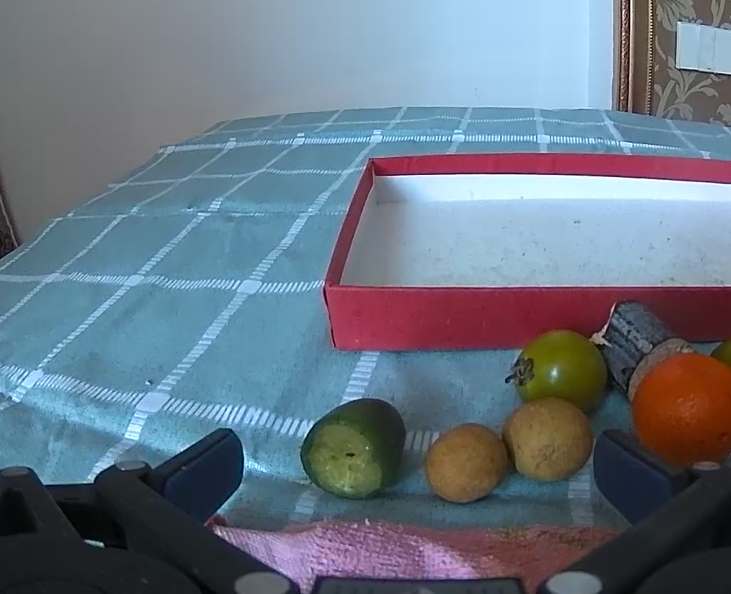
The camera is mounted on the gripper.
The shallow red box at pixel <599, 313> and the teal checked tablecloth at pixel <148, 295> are 25.1 cm apart.
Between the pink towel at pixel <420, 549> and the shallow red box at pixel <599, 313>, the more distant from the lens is the shallow red box.
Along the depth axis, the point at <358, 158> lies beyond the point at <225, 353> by 25.2 cm.
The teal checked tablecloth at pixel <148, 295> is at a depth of 30.7 cm.
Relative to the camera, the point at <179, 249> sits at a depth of 35.9 cm.
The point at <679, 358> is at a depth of 15.9 cm.
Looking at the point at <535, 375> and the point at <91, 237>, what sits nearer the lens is the point at <535, 375>.
